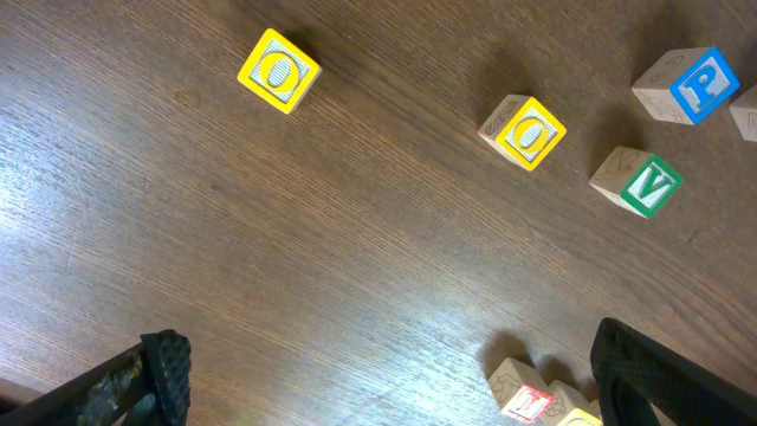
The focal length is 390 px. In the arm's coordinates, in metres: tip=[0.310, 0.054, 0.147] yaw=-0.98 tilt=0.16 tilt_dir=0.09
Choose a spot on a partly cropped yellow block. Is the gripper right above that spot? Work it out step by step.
Partly cropped yellow block: pixel (279, 71)
Going straight down, the gripper lands at: (358, 190)
Gap right in the picture ≈ -0.040 m
Gap up in the picture ≈ 0.069 m
Picture right, in the arm's axes = (cos(yaw), sin(yaw)) = (cos(-0.98), sin(-0.98)) = (0.557, -0.830)
Picture up, in the arm's axes = (-sin(yaw), cos(yaw)) = (0.830, 0.557)
Move = gap right · picture right + gap up · picture up = -0.040 · (0.557, -0.830) + 0.069 · (0.830, 0.557) = (0.035, 0.072) m
Target = tip + move = (0.310, 0.054) + (0.035, 0.072) = (0.345, 0.126) m
Length of the move = √(0.035² + 0.072²) = 0.080 m
Lined up (within 0.02 m)? 0.080 ≥ 0.02, so no
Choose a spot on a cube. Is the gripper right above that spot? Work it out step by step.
Cube: pixel (690, 82)
Going straight down, the gripper lands at: (358, 190)
Gap right in the picture ≈ 0.181 m
Gap up in the picture ≈ 0.067 m
Picture right, in the arm's axes = (cos(yaw), sin(yaw)) = (cos(-0.98), sin(-0.98)) = (0.557, -0.830)
Picture up, in the arm's axes = (-sin(yaw), cos(yaw)) = (0.830, 0.557)
Move = gap right · picture right + gap up · picture up = 0.181 · (0.557, -0.830) + 0.067 · (0.830, 0.557) = (0.156, -0.113) m
Target = tip + move = (0.310, 0.054) + (0.156, -0.113) = (0.466, -0.059) m
Length of the move = √(0.156² + (-0.113)²) = 0.193 m
Lined up (within 0.02 m)? 0.193 ≥ 0.02, so no
